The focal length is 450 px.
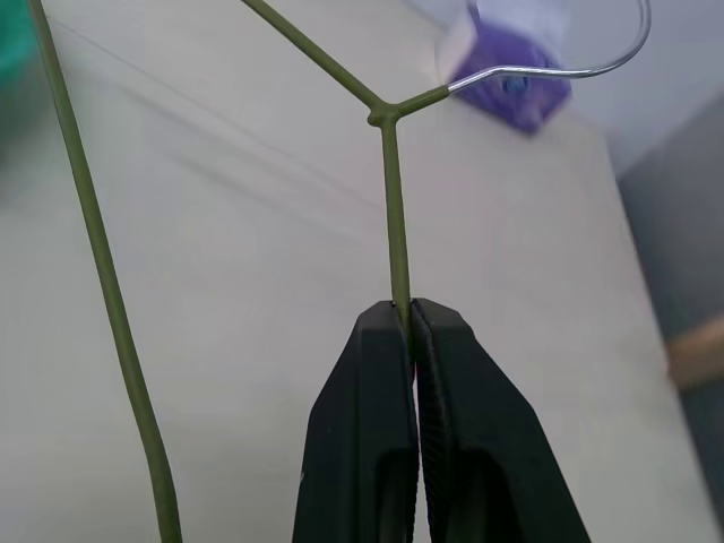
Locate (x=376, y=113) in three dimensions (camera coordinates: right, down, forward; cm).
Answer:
(0.5, -3.8, 10.9)

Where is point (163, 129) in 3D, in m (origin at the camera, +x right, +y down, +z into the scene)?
(-0.112, -0.083, 0.258)

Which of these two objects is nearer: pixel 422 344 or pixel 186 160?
pixel 422 344

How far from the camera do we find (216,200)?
0.250 meters

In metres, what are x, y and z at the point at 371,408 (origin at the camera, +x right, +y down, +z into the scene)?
(0.002, 0.020, 0.064)

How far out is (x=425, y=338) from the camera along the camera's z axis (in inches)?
3.06

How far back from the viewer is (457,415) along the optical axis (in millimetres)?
64

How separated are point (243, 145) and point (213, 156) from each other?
0.082ft

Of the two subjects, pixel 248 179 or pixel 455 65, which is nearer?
pixel 248 179

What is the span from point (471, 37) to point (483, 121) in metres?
0.082

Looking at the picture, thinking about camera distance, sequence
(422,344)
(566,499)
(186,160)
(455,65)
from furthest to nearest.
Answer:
(455,65)
(186,160)
(422,344)
(566,499)

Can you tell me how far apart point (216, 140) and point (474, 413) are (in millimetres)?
254

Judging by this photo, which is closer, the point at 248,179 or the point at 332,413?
the point at 332,413

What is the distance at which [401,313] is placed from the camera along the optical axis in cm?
8.9

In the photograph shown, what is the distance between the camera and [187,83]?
28.8 centimetres

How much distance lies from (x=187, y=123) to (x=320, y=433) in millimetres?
253

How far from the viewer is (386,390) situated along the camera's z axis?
0.218 ft

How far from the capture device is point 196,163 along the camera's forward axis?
0.257 metres

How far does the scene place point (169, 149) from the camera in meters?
0.252

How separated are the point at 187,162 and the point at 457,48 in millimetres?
338

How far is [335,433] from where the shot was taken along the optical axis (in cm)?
6.3

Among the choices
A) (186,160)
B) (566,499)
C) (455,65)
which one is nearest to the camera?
(566,499)
